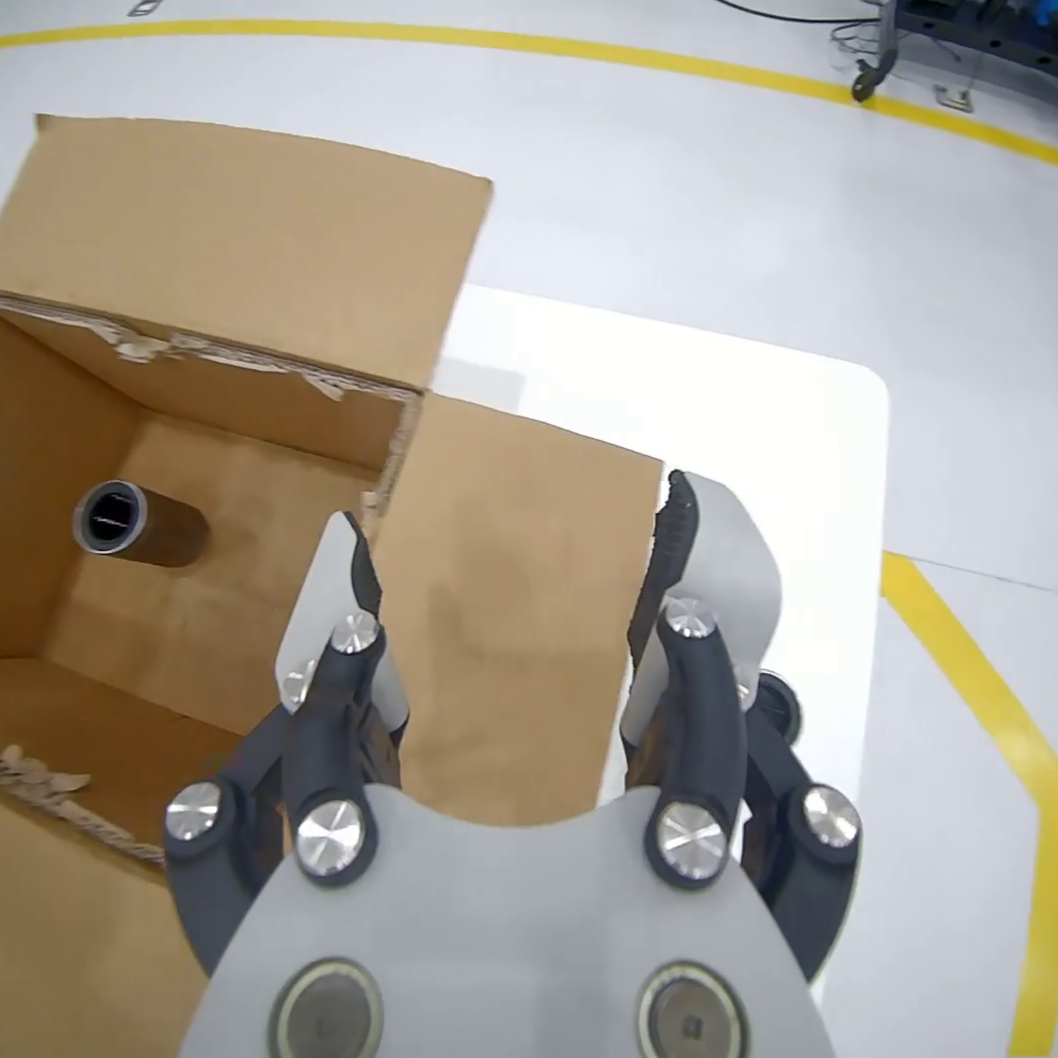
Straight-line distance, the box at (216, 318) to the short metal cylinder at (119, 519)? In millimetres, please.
about 194 millimetres
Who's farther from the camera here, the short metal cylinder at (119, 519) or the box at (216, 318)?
the short metal cylinder
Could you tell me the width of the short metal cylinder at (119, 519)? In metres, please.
about 0.050 metres
